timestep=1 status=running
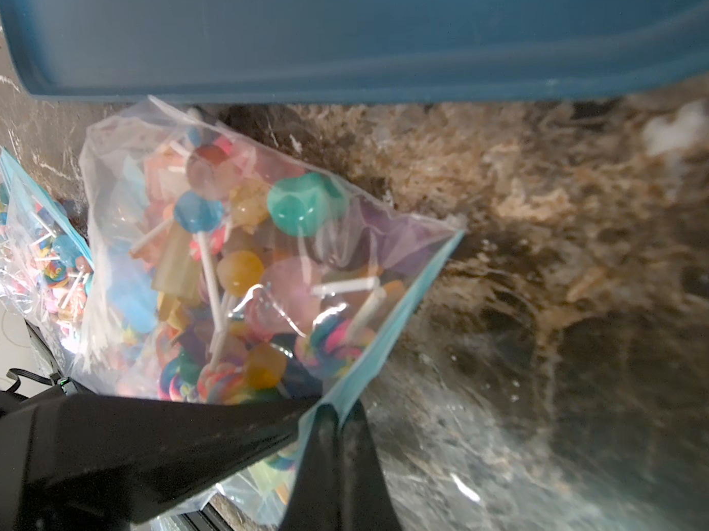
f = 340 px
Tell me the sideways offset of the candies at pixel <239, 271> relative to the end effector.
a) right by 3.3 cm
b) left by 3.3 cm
b
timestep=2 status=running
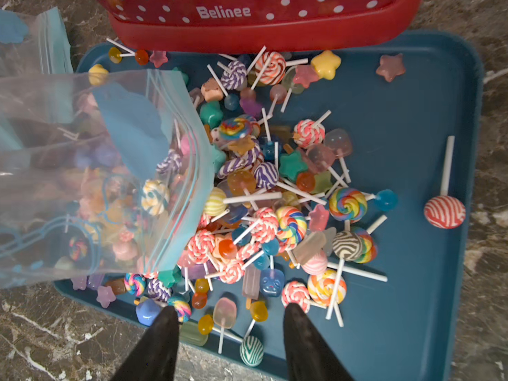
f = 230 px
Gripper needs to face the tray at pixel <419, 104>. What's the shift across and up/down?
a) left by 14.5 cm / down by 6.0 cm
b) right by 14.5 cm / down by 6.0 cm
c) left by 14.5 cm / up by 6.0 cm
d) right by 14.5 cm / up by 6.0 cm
d
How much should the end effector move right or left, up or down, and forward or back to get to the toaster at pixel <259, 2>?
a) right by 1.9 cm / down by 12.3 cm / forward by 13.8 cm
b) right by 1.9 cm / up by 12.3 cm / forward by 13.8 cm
b
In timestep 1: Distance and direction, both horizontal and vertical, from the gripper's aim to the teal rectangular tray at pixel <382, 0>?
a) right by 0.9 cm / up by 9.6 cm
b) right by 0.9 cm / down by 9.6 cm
a
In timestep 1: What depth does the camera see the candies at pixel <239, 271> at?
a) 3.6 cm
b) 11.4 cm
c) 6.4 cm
b
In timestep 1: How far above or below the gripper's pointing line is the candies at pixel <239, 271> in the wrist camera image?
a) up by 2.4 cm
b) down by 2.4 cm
a
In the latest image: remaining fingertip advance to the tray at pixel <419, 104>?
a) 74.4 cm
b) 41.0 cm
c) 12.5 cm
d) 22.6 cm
c
